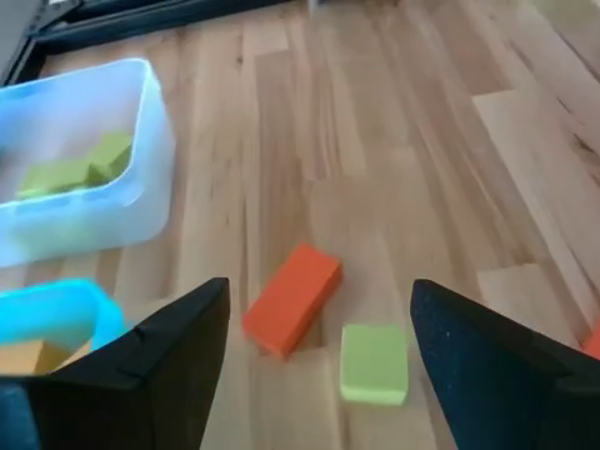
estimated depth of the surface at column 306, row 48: 38.5 centimeters.
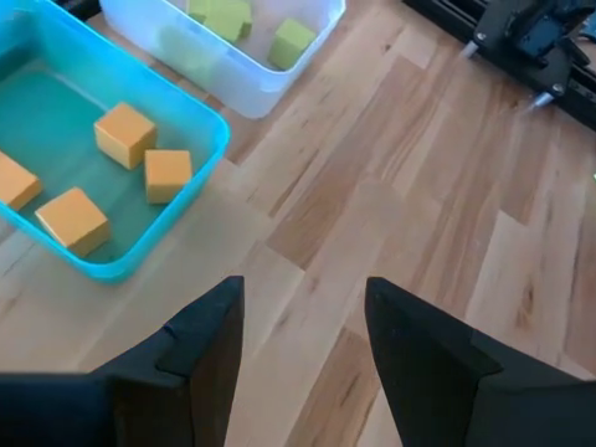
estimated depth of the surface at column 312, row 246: 32.0 centimeters.
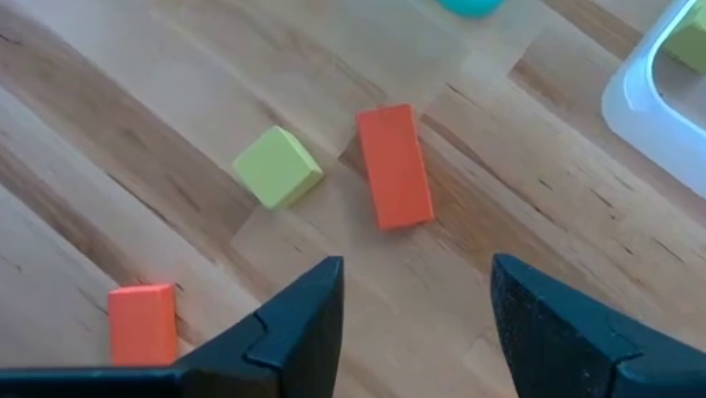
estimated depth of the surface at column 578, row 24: 23.0 centimeters.
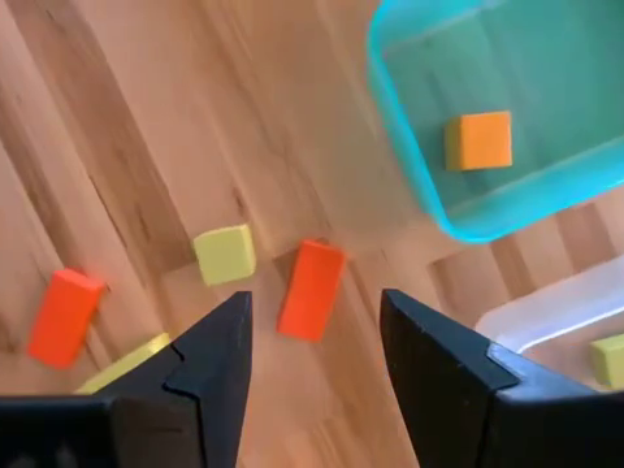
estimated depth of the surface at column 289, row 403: 29.1 centimeters.
